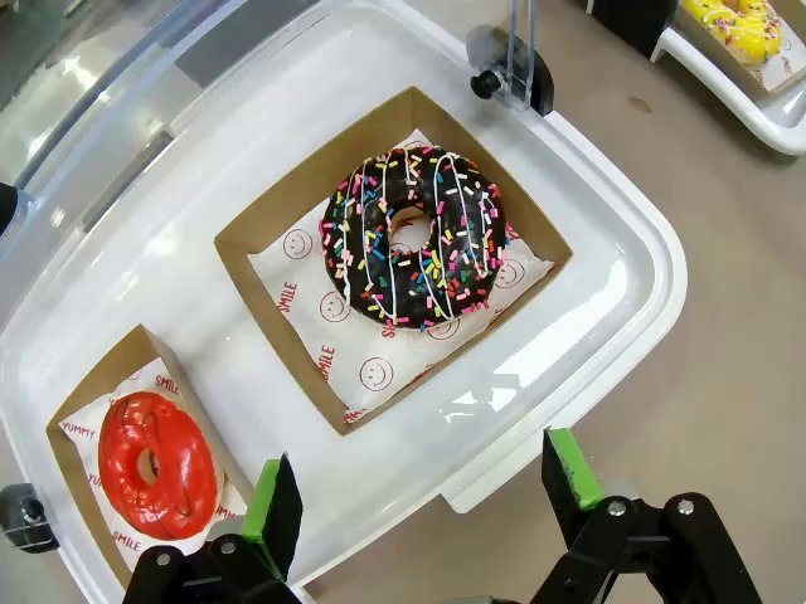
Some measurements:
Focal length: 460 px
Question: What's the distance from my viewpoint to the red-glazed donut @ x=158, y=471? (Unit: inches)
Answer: About 9.3 inches.

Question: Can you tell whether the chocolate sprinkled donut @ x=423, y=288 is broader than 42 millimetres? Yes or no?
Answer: Yes.

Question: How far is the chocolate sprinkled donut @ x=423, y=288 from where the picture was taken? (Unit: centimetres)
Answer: About 20.9 centimetres.

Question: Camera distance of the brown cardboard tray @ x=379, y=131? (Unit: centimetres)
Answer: About 24.5 centimetres.

